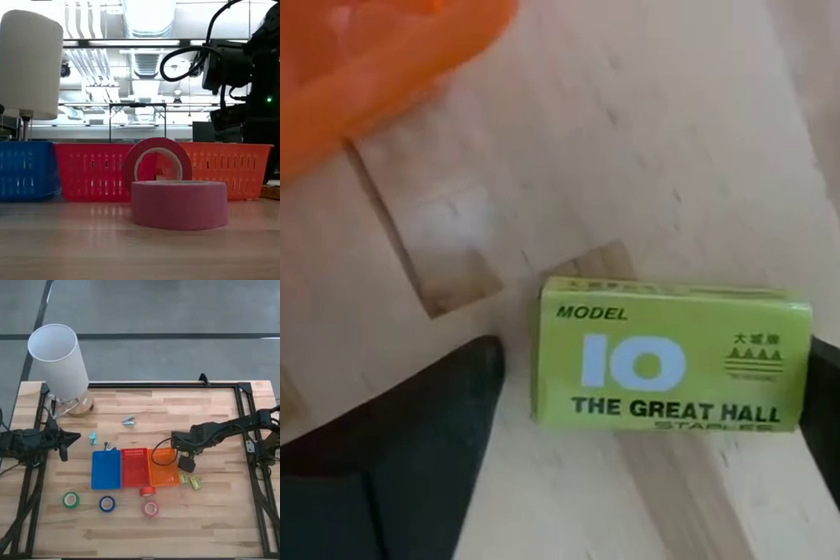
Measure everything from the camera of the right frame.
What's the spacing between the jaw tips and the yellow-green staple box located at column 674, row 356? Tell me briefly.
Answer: The yellow-green staple box located at column 674, row 356 lies roughly 1.3 cm from the fingertips.
